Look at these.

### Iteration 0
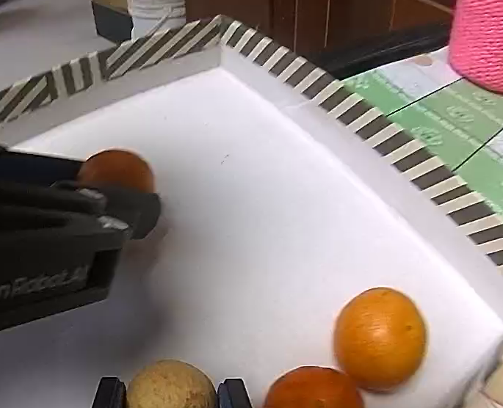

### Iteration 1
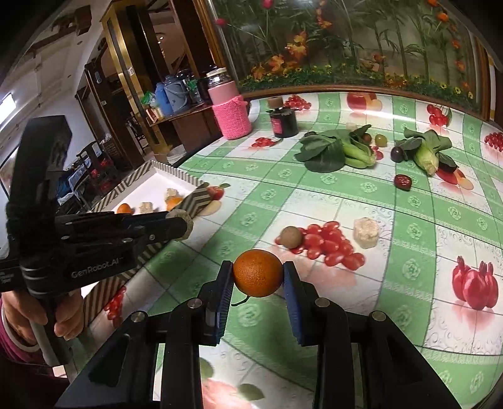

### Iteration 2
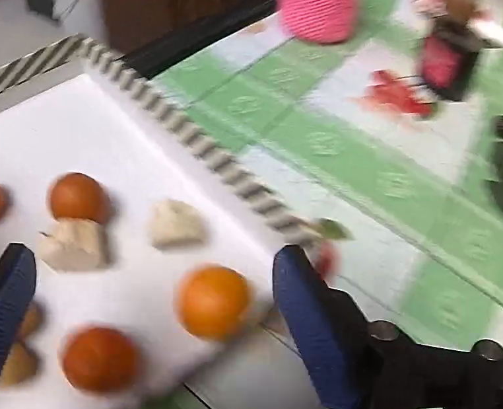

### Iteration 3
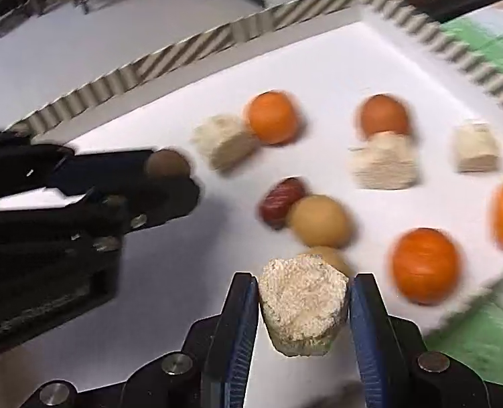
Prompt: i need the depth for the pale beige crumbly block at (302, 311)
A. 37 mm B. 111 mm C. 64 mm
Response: B. 111 mm

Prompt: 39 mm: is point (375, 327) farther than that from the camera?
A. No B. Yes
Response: B. Yes

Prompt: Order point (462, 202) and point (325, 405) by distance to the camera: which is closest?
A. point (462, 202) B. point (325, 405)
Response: B. point (325, 405)

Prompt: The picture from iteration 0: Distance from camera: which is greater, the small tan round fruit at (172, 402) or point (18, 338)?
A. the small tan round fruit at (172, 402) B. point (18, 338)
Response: B. point (18, 338)

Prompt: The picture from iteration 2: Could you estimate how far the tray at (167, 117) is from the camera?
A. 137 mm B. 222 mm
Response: B. 222 mm

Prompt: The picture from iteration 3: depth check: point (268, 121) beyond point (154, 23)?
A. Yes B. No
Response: B. No

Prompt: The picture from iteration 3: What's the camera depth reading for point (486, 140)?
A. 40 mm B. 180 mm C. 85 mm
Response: B. 180 mm

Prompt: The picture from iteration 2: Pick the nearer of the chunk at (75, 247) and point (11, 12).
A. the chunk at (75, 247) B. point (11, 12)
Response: A. the chunk at (75, 247)

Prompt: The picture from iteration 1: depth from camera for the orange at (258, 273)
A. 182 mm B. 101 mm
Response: B. 101 mm

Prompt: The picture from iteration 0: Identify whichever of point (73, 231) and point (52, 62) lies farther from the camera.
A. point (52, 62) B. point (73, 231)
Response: A. point (52, 62)

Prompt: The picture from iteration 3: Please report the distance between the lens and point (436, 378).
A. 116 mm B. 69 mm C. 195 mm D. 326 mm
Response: B. 69 mm

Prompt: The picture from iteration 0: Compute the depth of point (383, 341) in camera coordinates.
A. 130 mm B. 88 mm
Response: A. 130 mm

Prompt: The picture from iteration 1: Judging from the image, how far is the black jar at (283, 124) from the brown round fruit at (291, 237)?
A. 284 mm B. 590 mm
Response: A. 284 mm

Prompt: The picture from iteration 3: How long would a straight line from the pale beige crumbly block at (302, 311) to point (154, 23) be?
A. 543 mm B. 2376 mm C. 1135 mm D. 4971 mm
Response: B. 2376 mm

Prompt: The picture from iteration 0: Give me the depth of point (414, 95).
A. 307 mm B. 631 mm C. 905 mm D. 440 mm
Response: A. 307 mm

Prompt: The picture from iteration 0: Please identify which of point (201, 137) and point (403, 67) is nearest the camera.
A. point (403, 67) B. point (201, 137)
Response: B. point (201, 137)

